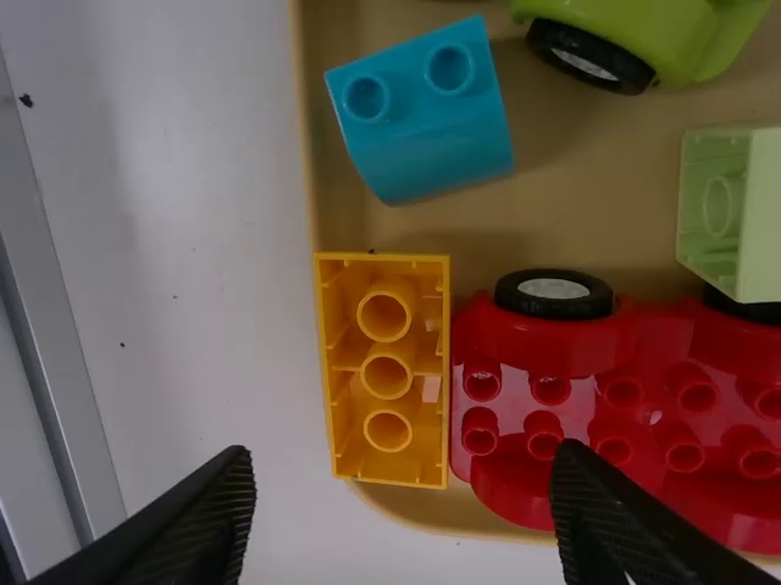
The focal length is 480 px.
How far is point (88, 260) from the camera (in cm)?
15.6
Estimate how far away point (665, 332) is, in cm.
11.2
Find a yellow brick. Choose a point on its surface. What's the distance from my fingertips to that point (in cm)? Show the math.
Where the fingertips would meet: at (403, 469), depth: about 9.5 cm
Yellow brick: at (388, 408), depth: about 12.3 cm
Forward = object depth - fingertip depth = 12.3 - 9.5 = 2.8 cm
Right of the fingertips: about -0.4 cm
Down from the fingertips: about -0.6 cm
Straight-line distance = sqrt(forward^2 + right^2 + down^2) = sqrt(2.8^2 + (-0.4)^2 + (-0.6)^2) = 2.9 cm
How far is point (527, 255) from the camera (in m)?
0.13
